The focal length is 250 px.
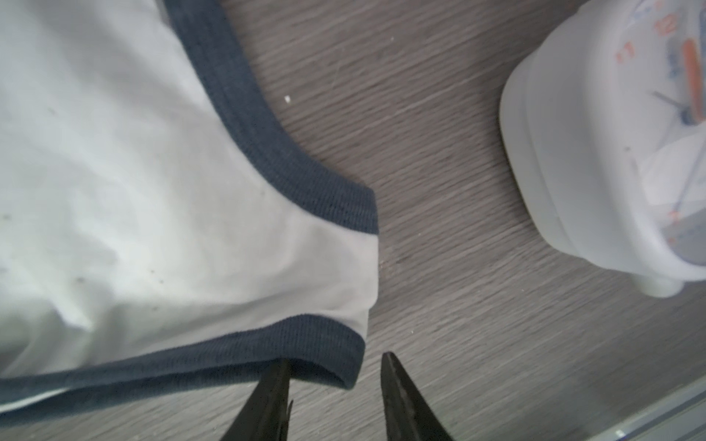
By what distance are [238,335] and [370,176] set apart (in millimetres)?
83

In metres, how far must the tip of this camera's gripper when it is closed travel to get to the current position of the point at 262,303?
0.04

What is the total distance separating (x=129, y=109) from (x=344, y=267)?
0.299 feet

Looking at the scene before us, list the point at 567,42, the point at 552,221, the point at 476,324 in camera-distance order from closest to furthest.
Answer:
the point at 567,42 → the point at 552,221 → the point at 476,324

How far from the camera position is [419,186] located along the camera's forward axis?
0.348ft

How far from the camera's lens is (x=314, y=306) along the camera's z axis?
10.8cm

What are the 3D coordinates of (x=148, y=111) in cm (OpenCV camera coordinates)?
(-6.3, -3.4, 8.1)

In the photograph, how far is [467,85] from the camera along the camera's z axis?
100mm

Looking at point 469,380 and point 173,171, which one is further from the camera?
point 469,380

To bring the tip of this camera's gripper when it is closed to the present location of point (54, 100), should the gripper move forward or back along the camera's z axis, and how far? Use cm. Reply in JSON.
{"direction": "back", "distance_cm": 2.0}

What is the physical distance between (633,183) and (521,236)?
50 millimetres

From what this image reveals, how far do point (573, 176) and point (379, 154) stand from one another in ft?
0.21

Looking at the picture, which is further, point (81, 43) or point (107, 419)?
point (107, 419)

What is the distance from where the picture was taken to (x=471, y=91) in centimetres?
10.0

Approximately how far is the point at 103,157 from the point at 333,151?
0.08 m

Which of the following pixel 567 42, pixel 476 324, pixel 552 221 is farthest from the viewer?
pixel 476 324

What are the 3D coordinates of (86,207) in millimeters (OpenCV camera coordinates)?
(-84, -4, 81)

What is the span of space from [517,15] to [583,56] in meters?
0.04

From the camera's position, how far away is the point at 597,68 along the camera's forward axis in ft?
0.23

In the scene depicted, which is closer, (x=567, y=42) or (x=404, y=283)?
(x=567, y=42)

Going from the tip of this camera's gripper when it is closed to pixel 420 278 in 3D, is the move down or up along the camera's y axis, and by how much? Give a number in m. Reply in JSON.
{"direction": "up", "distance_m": 0.025}

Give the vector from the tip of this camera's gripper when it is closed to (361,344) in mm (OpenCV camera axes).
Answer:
(10, 3, 19)

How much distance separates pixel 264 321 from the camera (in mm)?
106

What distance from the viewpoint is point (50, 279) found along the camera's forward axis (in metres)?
0.08

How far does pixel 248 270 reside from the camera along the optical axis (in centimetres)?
10.0

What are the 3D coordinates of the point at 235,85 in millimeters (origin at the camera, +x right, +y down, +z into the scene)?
(-37, -45, 87)

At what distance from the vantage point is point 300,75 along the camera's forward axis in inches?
3.57
